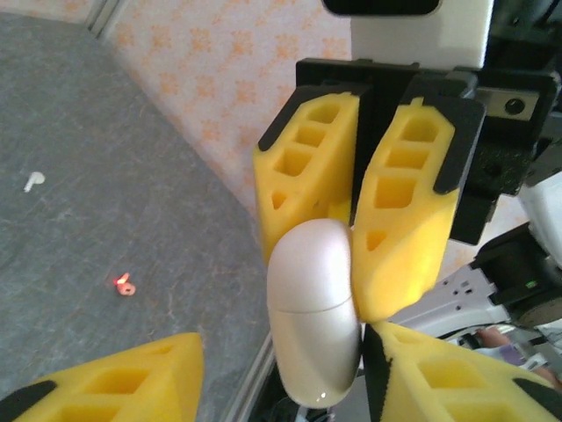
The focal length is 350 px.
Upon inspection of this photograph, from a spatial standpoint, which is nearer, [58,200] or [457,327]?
[457,327]

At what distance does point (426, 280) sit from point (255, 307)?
538mm

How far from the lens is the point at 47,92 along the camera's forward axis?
54.6 cm

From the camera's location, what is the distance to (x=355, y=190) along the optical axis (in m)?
0.14

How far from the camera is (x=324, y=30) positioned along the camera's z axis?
2.117 feet

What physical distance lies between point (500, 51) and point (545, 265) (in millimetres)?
301

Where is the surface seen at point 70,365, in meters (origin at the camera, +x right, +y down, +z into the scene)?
(-0.214, 0.159, 0.356)

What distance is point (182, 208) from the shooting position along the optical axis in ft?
2.02

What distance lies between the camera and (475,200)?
0.14 meters

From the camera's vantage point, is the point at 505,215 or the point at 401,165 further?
the point at 505,215

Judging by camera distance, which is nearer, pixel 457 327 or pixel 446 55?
pixel 446 55

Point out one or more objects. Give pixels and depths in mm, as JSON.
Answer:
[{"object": "white charging case", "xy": [312, 325], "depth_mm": 80}]

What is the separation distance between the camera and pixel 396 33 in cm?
13.1

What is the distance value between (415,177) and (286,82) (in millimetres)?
658

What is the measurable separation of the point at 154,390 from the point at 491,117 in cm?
14.2

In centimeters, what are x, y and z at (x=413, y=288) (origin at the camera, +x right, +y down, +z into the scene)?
(3.6, 2.0, 9.1)

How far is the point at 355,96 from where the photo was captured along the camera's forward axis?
0.402ft

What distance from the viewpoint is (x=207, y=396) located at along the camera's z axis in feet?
1.46
